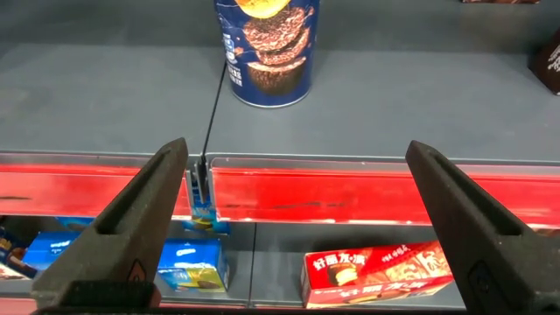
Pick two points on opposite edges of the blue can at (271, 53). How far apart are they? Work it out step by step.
True span ≈ 6.2 cm
Endpoints: (225, 53), (311, 53)
Span in pixels = 311 − 225 = 86 px
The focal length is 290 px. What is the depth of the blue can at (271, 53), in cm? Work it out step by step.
Distance from the camera = focal length × true span ÷ span in pixels = 290 × 6.2 ÷ 86 = 20.9 cm
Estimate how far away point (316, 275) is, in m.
0.438
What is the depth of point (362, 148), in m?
0.196
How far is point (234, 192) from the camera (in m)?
0.192
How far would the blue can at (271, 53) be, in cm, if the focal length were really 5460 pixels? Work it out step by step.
Distance from the camera = focal length × true span ÷ span in pixels = 5460 × 6.2 ÷ 86 = 393.6 cm
